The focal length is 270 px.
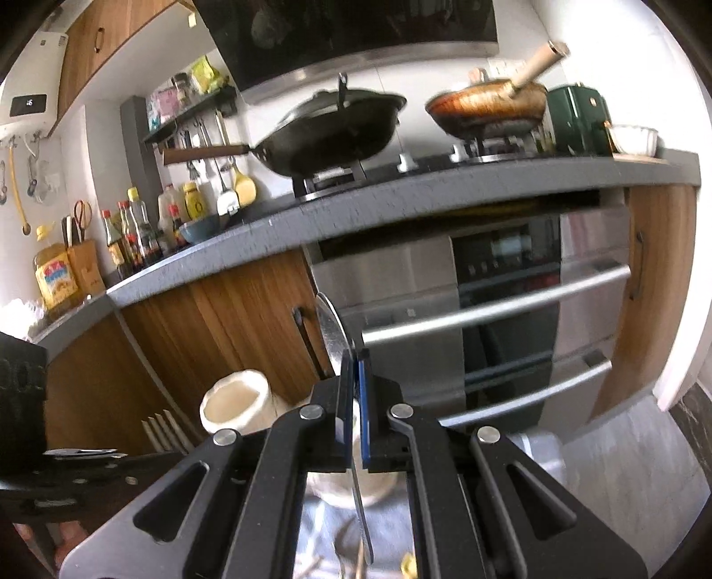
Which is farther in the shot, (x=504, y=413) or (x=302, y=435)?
(x=504, y=413)

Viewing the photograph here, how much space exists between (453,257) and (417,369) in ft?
0.651

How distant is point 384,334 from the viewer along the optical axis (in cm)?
36.6

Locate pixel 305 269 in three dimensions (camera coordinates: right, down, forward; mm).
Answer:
(-68, -32, 383)

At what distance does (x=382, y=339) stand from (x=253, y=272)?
0.210m

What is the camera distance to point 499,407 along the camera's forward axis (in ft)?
1.341

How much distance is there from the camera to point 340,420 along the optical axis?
80 mm

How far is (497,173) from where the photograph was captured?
281mm

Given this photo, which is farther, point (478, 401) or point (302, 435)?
point (478, 401)

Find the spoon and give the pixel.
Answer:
(334, 330)

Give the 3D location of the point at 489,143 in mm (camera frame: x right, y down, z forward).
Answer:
(317, -346, 513)

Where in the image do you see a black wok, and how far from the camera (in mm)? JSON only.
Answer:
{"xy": [329, 134], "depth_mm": 460}

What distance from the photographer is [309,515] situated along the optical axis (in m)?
0.237

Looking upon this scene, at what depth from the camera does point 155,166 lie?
2.680ft

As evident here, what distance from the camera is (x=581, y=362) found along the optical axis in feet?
1.351

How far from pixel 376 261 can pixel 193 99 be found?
2.978 feet

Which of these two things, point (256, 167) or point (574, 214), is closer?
point (574, 214)

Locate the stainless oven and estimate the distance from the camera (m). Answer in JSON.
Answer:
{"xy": [490, 339], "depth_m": 0.409}

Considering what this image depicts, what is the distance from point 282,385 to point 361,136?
1.660 ft

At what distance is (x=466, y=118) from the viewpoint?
45.8 centimetres

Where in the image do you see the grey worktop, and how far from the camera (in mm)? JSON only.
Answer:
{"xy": [401, 196], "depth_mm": 305}

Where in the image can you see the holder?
(238, 408)

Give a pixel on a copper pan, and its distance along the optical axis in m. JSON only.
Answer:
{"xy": [485, 112], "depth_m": 0.417}
